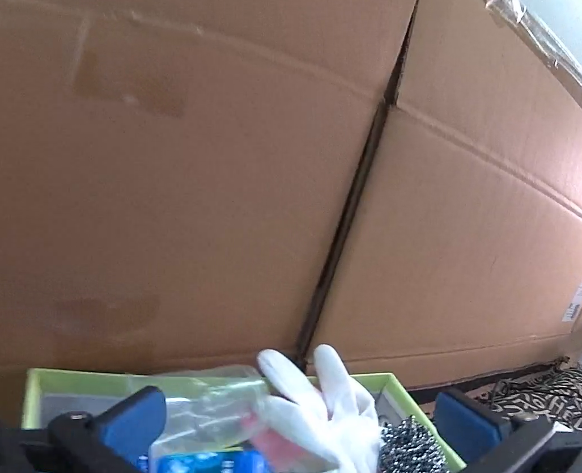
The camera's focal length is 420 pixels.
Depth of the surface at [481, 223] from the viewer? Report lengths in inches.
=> 15.8 in or so.
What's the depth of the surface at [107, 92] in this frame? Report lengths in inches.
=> Close to 7.9 in.
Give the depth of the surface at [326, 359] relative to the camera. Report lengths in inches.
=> Somewhere near 11.9 in.
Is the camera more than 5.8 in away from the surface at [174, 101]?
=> Yes
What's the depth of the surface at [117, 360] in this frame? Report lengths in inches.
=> Estimated at 10.3 in.
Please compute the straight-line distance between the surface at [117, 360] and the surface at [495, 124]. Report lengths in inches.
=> 14.9 in or so.
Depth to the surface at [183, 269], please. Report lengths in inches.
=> The depth is 10.4 in.
